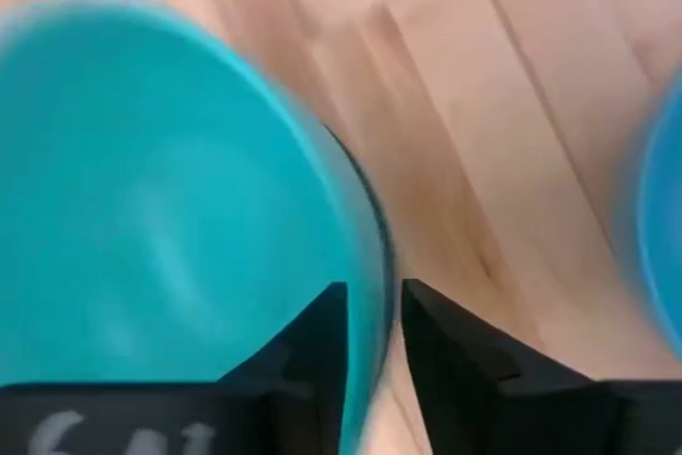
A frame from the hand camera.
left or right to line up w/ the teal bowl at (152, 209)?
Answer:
left
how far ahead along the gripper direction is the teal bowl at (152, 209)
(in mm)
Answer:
56
